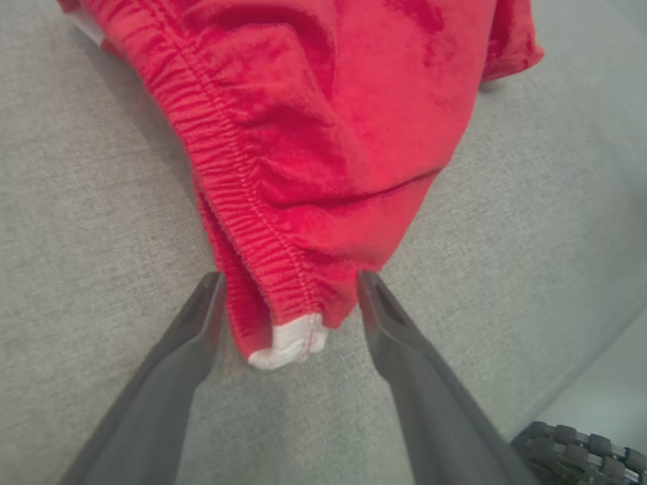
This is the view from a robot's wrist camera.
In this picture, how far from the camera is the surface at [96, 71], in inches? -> About 5.4 inches
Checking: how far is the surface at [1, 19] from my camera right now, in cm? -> About 13.2 centimetres
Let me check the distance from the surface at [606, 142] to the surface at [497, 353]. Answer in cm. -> About 22.5 centimetres
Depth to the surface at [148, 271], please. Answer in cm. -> About 11.5 centimetres
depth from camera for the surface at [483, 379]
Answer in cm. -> About 15.1 centimetres
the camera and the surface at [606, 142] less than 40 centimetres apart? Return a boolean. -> True
